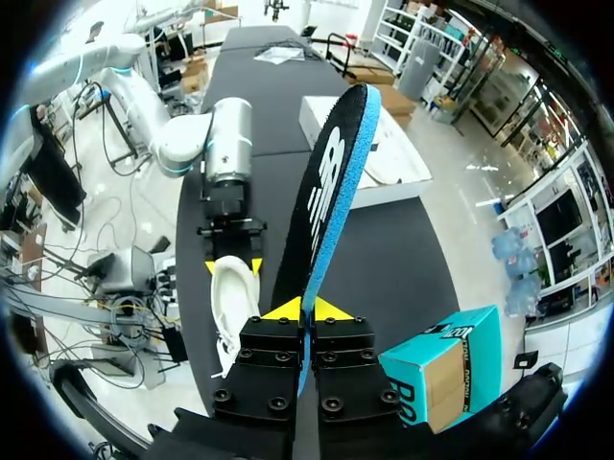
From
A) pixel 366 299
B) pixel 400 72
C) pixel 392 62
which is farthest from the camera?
pixel 392 62

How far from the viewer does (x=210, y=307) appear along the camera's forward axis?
1.213 ft

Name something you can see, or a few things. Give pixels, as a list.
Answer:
- dark insole [327,201]

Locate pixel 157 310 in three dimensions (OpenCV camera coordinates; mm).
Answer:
(-839, 469, 828)

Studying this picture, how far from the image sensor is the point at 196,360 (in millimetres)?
313

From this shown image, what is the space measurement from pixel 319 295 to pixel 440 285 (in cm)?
35.0

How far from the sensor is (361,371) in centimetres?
6.1

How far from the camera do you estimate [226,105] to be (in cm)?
36.1

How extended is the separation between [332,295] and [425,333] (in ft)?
0.864

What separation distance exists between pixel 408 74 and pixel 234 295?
11.703 ft

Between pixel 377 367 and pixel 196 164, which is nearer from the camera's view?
pixel 377 367

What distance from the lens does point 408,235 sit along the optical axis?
0.512 m

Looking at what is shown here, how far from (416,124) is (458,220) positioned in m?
1.460

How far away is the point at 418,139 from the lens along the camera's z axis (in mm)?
2056

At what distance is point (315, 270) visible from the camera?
93 millimetres

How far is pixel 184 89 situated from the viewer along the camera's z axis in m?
1.591

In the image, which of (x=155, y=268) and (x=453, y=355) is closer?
(x=453, y=355)

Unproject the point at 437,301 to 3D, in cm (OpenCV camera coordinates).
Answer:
(35.2, 20.6, 44.5)
